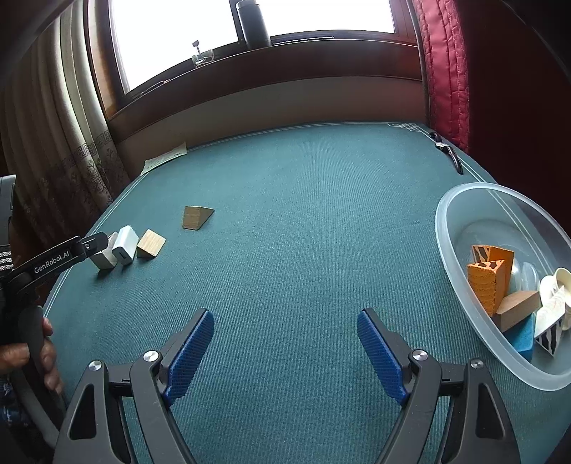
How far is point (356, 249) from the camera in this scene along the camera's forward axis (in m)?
0.18

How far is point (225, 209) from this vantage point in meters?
0.26

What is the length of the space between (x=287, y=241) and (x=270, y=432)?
158mm

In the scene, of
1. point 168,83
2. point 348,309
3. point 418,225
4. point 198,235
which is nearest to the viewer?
point 348,309

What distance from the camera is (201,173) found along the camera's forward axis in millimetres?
371

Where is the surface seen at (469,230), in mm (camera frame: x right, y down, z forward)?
(190, -21, 169)

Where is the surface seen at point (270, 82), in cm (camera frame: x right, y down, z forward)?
(-4.4, -44.2, 45.3)

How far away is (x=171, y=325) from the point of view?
0.16 metres

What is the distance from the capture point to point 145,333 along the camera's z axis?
154 mm

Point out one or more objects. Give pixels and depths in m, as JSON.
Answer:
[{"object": "bowl", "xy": [464, 199], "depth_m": 0.165}]

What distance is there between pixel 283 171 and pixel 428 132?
370mm

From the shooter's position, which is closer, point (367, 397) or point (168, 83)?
point (367, 397)

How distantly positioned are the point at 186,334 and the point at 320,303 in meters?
0.10

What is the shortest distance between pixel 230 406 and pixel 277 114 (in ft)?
2.02

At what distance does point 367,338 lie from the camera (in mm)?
97

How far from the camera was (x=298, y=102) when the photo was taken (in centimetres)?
48.7

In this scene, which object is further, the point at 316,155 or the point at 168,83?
the point at 168,83

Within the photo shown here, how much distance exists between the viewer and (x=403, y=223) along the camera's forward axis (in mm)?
193
